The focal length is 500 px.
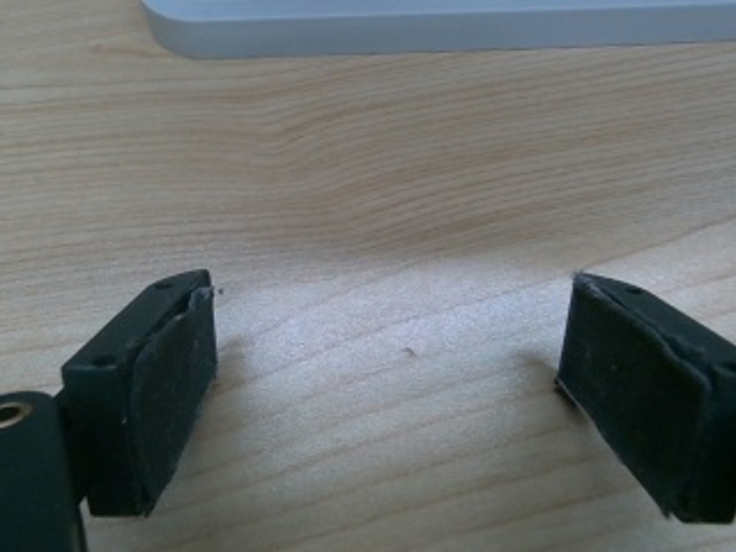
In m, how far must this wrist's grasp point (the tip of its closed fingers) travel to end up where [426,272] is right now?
0.014

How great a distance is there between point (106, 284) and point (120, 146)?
0.140 feet

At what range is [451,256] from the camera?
120mm

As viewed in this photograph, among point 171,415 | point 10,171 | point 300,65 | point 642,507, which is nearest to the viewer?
point 171,415

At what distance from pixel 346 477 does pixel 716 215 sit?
0.366 ft

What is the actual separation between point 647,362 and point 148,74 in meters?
0.148

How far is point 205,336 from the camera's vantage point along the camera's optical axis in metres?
0.085

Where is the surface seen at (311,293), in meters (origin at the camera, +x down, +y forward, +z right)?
(0.004, 0.114, -0.013)

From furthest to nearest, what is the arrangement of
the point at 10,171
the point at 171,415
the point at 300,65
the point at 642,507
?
the point at 300,65
the point at 10,171
the point at 642,507
the point at 171,415

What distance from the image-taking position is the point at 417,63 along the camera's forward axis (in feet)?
0.501

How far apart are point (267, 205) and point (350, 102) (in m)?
0.042

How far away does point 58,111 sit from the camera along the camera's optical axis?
13.7 cm

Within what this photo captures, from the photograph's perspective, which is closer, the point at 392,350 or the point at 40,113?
the point at 392,350

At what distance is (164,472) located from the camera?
7.0 cm

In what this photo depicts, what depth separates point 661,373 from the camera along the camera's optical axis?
0.070 m

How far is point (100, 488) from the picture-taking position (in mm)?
64

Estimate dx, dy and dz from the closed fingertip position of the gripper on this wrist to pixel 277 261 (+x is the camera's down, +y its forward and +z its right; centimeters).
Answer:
(-1.1, 0.4, -2.5)

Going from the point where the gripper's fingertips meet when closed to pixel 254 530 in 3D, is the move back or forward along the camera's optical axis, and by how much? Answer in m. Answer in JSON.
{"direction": "back", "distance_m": 0.023}

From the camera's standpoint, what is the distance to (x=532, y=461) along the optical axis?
99mm

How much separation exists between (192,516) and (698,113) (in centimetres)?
16.6

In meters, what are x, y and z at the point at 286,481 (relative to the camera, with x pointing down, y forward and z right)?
(0.040, 0.095, -0.016)

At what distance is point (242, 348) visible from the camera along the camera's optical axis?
10.7cm

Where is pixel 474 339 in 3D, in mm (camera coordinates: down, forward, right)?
(14, 111, 23)

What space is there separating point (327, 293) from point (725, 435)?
0.075 meters

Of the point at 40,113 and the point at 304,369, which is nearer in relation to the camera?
the point at 304,369

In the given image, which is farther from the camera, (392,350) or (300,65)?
(300,65)

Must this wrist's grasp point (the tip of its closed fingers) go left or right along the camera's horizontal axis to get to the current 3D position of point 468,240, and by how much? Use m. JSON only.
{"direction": "right", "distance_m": 0.021}
